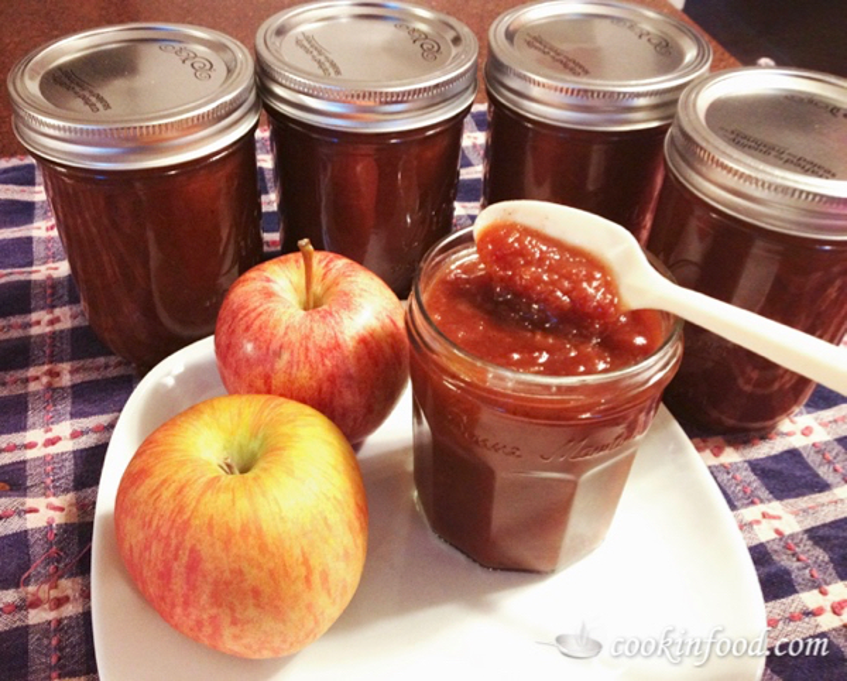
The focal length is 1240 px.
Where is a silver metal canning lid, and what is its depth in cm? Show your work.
Position in the image: (133, 95)
Edge pixels: (11, 103), (254, 86)
Apparent span = sqrt((254 - 11)**2 + (103 - 86)**2) = 244 px
Physical span ~ 8.6 cm
Depth = focal length * physical span / apparent span = 1240 * 8.6 / 244 = 43.7 cm
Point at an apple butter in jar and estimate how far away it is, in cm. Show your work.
Position in the image: (528, 396)
Edge pixels: (523, 226), (534, 571)
Apparent span = sqrt((534 - 523)**2 + (571 - 226)**2) = 345 px
Physical span ~ 10.4 cm
Depth = focal length * physical span / apparent span = 1240 * 10.4 / 345 = 37.4 cm
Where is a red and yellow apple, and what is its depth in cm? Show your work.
Position in the image: (244, 523)
Edge pixels: (205, 401), (287, 653)
Apparent span = sqrt((287 - 205)**2 + (653 - 401)**2) = 265 px
Physical span ~ 7.5 cm
Depth = focal length * physical span / apparent span = 1240 * 7.5 / 265 = 35.1 cm
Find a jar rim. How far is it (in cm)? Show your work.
Position in the image: (525, 376)
Edge pixels: (412, 294), (647, 373)
Apparent span = sqrt((647 - 412)**2 + (373 - 294)**2) = 248 px
Physical span ~ 7.0 cm
Depth = focal length * physical span / apparent span = 1240 * 7.0 / 248 = 35.0 cm
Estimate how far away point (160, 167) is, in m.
0.417
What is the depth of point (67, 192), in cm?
42.4
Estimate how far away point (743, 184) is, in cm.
40.0
